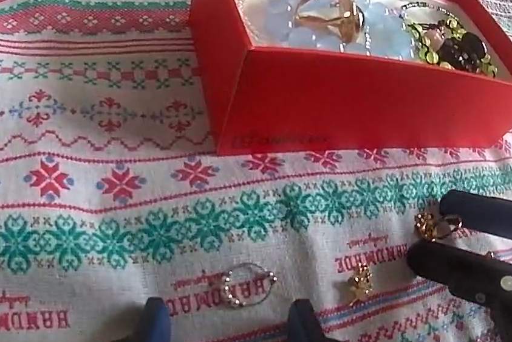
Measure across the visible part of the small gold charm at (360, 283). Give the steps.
Actual size ~ 1.4 cm
Edges: (358, 265), (362, 302)
Size in pixels = sqrt((362 - 358)**2 + (302 - 265)**2) = 37 px
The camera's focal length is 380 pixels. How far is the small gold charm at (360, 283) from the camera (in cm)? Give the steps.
Depth = focal length * actual size / size in pixels = 380 * 1.4 / 37 = 14.4 cm
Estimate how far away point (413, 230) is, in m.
0.149
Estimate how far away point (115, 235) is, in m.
0.121
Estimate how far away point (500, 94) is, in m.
0.135
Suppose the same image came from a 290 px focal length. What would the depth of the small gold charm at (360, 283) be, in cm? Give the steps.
Depth = focal length * actual size / size in pixels = 290 * 1.4 / 37 = 11.0 cm
